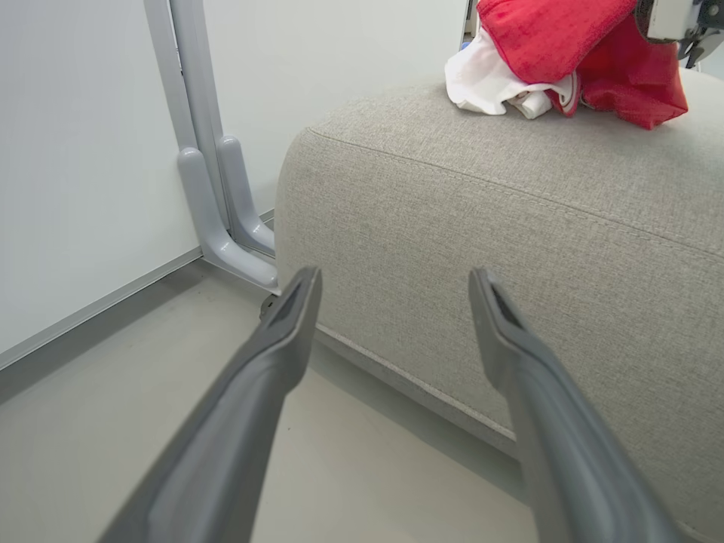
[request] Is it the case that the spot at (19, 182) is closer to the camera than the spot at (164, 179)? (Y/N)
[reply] Y
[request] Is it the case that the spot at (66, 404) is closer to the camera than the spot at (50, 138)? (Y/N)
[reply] N
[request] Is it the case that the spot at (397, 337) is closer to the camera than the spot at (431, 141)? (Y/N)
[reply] N
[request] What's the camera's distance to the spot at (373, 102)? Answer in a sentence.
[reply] Along the camera's viewing axis, the spot at (373, 102) is 36.7 centimeters out.
